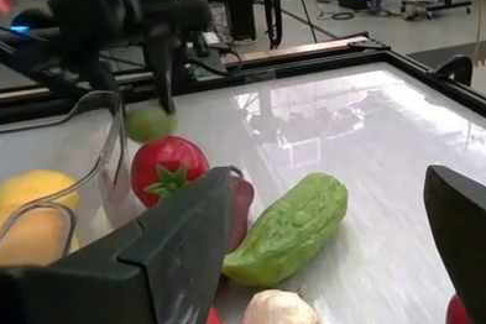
In the gripper's camera frame, the direction toward the cucumber seen at (289, 225) is down.
The cucumber seen at (289, 225) lies at roughly 26cm from the camera.
The left/right displacement of the cucumber seen at (289, 225) relative to the tool tip is 1cm to the left.
